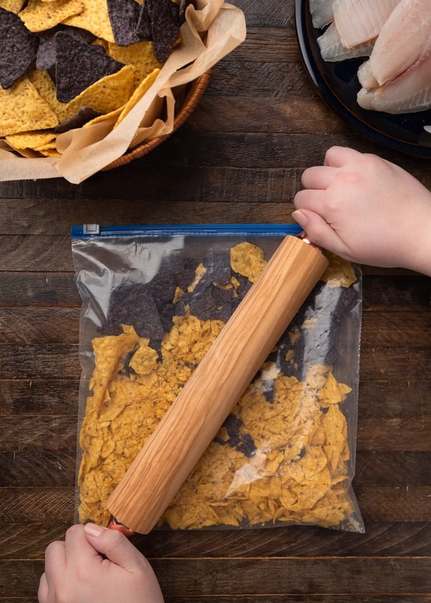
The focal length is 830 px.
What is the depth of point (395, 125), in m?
0.748
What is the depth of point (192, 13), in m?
0.686
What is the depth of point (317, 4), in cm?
73.6
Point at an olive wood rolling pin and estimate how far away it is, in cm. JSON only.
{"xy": [217, 385], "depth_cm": 72.1}
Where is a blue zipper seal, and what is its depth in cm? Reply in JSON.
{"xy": [184, 231], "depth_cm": 77.4}
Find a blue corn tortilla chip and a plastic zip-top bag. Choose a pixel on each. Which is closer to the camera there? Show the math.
Blue corn tortilla chip: pixel (79, 66), depth ≈ 69.0 cm
Plastic zip-top bag: pixel (170, 341), depth ≈ 76.4 cm
Depths: 69.0 < 76.4
Closer: blue corn tortilla chip
